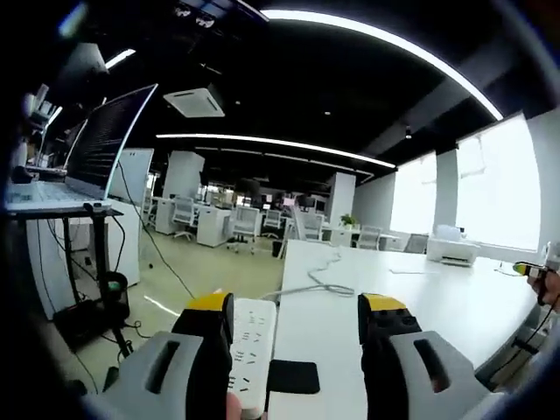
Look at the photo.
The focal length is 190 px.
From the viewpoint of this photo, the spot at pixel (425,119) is 2.19m away.
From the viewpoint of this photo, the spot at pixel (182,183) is 4.92m away.
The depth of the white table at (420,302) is 0.34m.
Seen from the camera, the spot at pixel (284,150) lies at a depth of 5.08m.
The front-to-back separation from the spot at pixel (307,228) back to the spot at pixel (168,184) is 1.51m.
